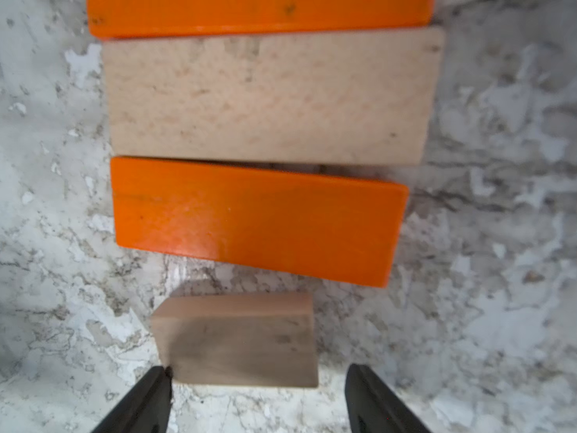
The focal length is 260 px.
[request] distance left right from fingers to the small tan block at (236, 337), in inches?
[reply] 0.2 left
[request] Figure out the distance from the fingertips to the tan bar at (268, 97). I need it in inches. Just the number.
[reply] 3.5
